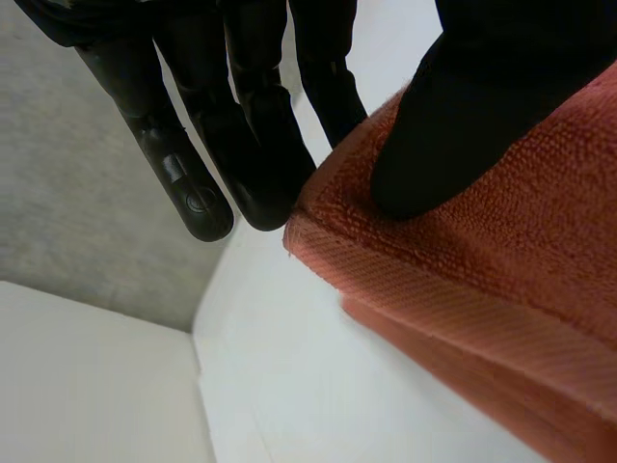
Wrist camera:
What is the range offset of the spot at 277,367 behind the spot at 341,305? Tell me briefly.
About 47 mm further away.
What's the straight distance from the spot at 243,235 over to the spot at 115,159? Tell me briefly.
Approximately 224 mm.
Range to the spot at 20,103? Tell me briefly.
Estimated at 510 mm.
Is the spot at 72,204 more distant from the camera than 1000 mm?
no
